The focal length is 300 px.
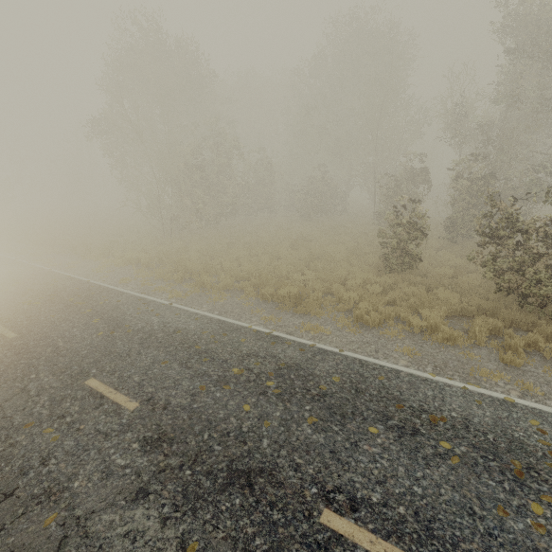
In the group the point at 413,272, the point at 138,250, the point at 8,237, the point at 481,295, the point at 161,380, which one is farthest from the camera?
the point at 8,237

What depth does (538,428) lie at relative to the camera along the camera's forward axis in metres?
4.94

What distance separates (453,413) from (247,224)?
20710mm

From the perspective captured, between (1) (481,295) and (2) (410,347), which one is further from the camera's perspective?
(1) (481,295)

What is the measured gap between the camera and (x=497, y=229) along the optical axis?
9.08 meters

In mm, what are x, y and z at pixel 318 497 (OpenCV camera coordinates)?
(530, 2762, 3878)

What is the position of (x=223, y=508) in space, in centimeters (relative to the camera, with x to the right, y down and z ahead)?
(-64, 283, 376)

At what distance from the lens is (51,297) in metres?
10.3

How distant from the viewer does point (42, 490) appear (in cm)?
400

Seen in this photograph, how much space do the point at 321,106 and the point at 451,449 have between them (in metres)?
32.3

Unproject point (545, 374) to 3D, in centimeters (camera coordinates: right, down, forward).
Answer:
(566, 205, 654)

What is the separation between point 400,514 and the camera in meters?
3.69

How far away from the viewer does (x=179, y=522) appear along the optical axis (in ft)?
11.9

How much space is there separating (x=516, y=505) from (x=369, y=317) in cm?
494

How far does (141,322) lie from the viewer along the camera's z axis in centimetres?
852

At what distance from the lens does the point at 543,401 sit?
5729 mm

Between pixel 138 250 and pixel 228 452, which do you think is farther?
pixel 138 250

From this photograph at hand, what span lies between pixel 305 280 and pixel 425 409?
7.73m

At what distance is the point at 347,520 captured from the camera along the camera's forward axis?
3633 millimetres

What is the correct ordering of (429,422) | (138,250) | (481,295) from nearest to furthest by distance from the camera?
(429,422)
(481,295)
(138,250)

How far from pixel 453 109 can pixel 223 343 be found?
19383 millimetres

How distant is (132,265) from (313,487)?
13.5 metres

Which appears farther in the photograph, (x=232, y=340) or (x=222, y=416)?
(x=232, y=340)
